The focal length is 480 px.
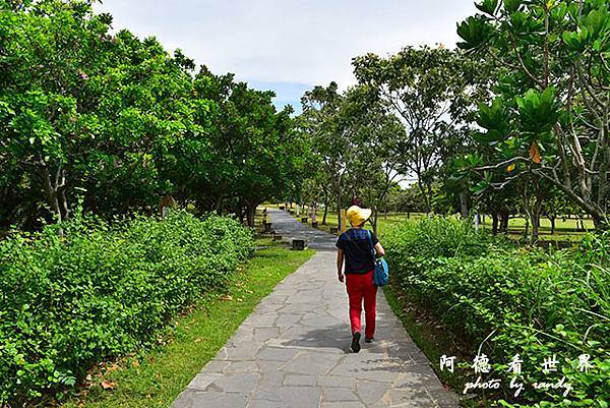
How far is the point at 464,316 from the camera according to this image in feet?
15.8

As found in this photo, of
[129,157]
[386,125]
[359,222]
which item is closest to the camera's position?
[359,222]

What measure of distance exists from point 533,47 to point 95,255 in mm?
6039

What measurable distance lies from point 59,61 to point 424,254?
8.05 meters

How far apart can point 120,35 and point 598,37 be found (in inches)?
448

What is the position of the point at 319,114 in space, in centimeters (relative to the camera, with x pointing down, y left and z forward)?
(-594, -98, 3159)

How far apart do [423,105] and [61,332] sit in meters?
19.2

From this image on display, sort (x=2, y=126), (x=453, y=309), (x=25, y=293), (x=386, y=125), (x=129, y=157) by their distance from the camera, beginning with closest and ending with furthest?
1. (x=25, y=293)
2. (x=453, y=309)
3. (x=2, y=126)
4. (x=129, y=157)
5. (x=386, y=125)

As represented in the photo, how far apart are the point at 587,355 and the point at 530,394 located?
0.57 m

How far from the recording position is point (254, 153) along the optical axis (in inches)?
646

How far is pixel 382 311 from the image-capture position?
25.8ft

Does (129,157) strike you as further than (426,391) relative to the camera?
Yes

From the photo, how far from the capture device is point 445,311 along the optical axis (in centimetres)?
537

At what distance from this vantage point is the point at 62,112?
31.1 ft

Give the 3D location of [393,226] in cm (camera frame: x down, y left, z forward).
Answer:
(67, -266, 1421)

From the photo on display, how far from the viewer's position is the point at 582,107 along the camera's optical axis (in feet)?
21.6

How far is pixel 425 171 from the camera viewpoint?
70.1 ft

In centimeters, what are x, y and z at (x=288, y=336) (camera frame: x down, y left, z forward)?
(175, 22, 630)

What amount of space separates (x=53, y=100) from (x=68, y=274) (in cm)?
584

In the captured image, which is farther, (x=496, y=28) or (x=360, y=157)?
(x=360, y=157)

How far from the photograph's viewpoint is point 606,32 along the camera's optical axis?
4211 mm

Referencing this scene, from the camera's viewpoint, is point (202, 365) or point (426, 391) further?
point (202, 365)

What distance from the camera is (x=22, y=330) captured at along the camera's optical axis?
143 inches
